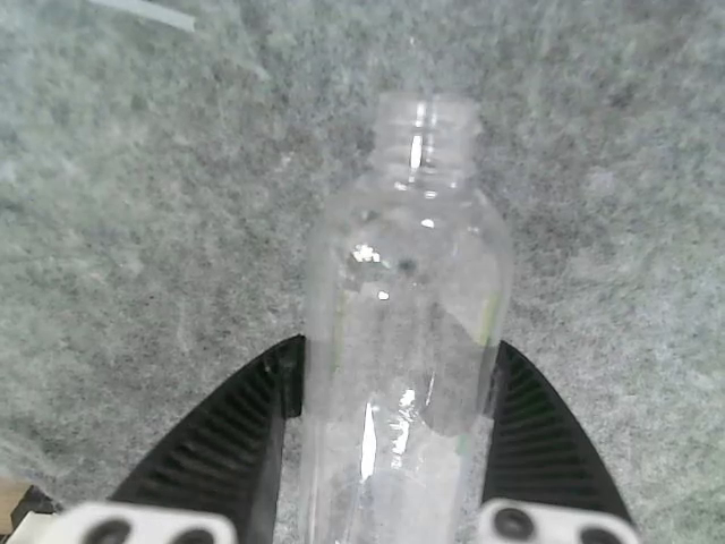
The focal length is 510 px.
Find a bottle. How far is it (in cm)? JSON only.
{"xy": [411, 271], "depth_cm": 13.4}
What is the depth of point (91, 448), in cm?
16.2
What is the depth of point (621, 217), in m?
0.146
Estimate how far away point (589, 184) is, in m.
0.142
